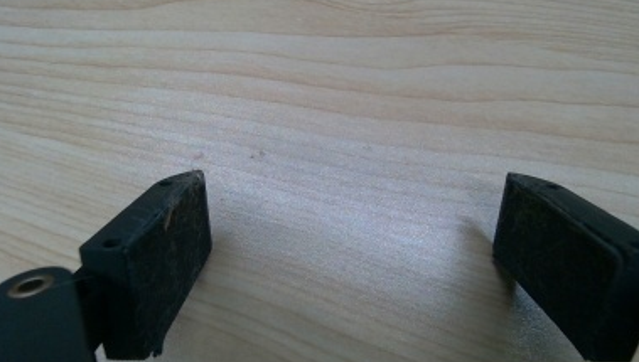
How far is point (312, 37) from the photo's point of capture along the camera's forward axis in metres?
0.152

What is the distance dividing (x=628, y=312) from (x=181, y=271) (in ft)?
0.285

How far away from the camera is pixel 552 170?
4.90 inches

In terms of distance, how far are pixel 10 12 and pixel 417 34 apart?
0.180m

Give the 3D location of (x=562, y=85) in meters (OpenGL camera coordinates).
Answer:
(0.095, 0.038, -0.141)

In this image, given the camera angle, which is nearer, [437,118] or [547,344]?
[547,344]

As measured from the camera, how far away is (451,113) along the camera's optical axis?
135 millimetres

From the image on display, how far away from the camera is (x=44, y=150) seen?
0.431ft

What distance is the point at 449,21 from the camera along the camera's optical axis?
156 mm

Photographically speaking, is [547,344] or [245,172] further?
[245,172]

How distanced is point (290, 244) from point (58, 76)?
119 millimetres

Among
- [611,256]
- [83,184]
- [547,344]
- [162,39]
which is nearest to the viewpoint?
[611,256]

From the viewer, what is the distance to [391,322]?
103mm

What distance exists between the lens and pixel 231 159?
12.8cm

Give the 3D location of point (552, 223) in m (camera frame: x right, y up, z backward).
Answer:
(0.049, -0.009, -0.076)

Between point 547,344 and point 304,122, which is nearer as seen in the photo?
point 547,344

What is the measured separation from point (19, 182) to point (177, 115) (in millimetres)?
57

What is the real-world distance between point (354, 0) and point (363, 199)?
96 millimetres

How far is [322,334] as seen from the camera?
10.2cm

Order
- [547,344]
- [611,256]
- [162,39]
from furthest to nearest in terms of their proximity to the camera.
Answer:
[162,39] > [547,344] > [611,256]

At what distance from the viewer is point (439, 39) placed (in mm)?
151

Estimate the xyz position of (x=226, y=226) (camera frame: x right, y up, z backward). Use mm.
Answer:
(-30, -15, -118)

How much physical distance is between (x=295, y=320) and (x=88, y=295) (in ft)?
0.187
